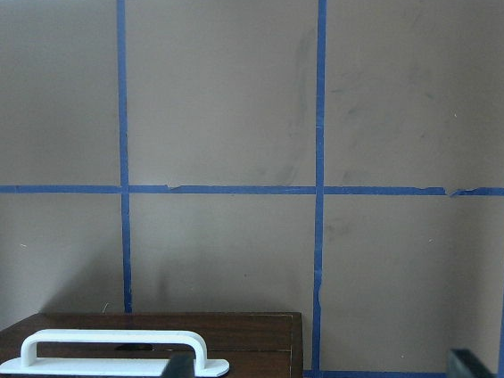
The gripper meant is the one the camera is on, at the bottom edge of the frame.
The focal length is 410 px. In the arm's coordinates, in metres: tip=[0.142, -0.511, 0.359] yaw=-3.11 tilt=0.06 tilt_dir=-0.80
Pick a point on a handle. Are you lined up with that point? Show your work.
Handle: pixel (28, 364)
Spot straight below the gripper: (309, 240)
Offset right in the image ≈ -0.260 m
Offset up in the image ≈ -0.090 m
Image right, in the arm's axes = (cos(yaw), sin(yaw)) = (cos(-3.11), sin(-3.11)) = (-1.000, -0.032)
Image up, in the arm's axes = (-sin(yaw), cos(yaw)) = (0.032, -1.000)
Move = offset right × image right + offset up × image up = -0.260 × (-1.000, -0.032) + (-0.090) × (0.032, -1.000) = (0.257, 0.098) m
Target = tip + move = (0.142, -0.511) + (0.257, 0.098) = (0.399, -0.413) m
Distance to move = √(0.257² + 0.098²) = 0.275 m
Lined up (within 0.02 m)? 0.275 ≥ 0.02, so no
